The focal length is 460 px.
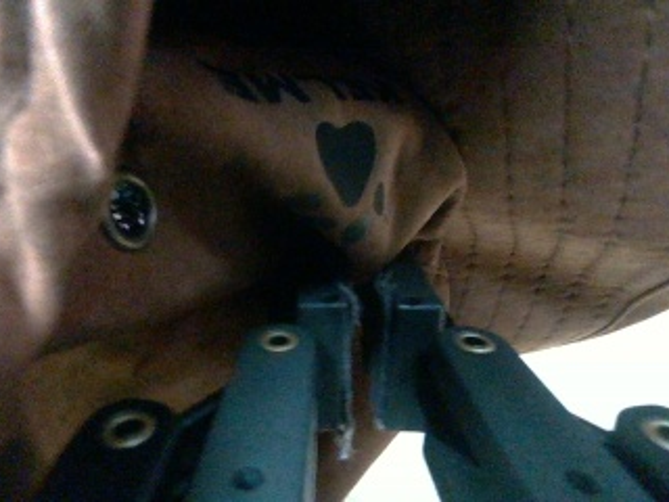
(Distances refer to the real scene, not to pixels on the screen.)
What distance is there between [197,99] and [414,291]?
0.050 meters

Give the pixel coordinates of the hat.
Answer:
(540, 157)

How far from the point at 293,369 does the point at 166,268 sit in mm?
27

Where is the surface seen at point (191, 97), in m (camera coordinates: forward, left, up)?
(0.071, 0.023, 0.025)

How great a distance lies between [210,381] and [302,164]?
45 millimetres

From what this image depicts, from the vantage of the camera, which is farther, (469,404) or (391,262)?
(391,262)

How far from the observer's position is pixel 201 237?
0.077 meters

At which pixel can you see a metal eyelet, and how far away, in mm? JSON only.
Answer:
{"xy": [132, 212], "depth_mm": 67}

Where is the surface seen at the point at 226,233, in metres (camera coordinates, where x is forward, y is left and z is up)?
(0.079, 0.019, 0.003)

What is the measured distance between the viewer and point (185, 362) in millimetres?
84

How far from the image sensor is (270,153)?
0.239ft

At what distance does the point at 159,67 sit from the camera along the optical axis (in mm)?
72

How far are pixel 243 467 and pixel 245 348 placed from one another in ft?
0.080

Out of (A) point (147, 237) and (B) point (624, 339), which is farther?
(B) point (624, 339)

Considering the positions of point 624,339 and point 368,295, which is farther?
point 624,339

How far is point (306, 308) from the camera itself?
3.22 inches

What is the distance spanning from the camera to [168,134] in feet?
0.226

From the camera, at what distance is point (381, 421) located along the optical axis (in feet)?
0.289

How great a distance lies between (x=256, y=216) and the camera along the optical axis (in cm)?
8.0
